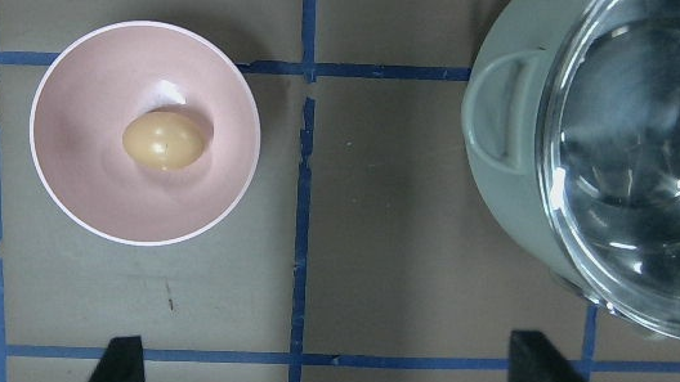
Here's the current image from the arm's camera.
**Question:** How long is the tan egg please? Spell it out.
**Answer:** six centimetres

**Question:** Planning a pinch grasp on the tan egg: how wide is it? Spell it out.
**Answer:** four centimetres

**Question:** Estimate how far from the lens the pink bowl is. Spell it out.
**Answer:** forty-three centimetres

